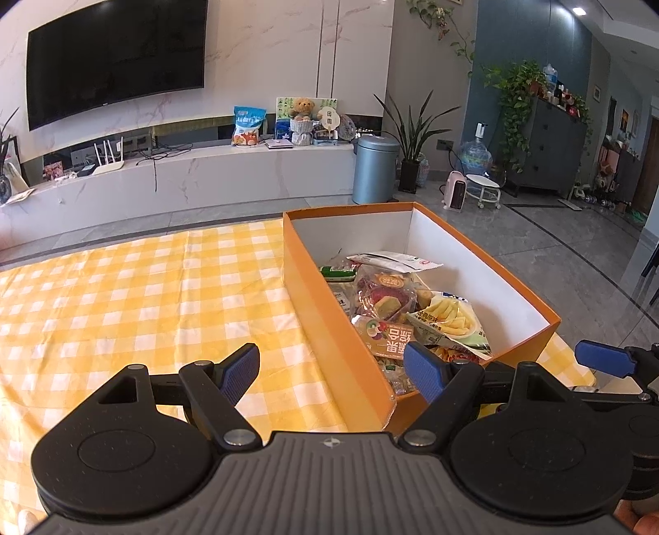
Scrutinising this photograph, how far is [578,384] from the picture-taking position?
0.304m

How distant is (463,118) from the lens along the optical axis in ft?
6.721

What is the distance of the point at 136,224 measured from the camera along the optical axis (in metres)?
1.410

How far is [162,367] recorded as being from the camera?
292 mm

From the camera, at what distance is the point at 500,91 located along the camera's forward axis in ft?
6.286

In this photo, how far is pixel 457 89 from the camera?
189.1cm

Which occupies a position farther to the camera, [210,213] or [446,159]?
[446,159]

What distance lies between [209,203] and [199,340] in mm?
1439

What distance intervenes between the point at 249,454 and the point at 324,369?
25.2 cm

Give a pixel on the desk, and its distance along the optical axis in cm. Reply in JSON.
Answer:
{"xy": [124, 296], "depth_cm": 37.8}

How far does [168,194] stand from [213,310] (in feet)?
4.592

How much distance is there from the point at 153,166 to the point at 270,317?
4.715 ft

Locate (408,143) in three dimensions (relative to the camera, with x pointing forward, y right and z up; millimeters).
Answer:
(1963, 531, 903)

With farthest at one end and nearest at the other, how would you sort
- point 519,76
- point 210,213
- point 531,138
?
1. point 531,138
2. point 519,76
3. point 210,213

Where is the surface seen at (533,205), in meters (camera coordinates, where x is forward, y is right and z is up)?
(2.197, 1.737, 0.586)

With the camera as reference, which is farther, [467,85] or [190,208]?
[467,85]

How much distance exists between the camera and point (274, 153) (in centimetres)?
156.8

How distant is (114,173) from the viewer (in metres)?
1.277
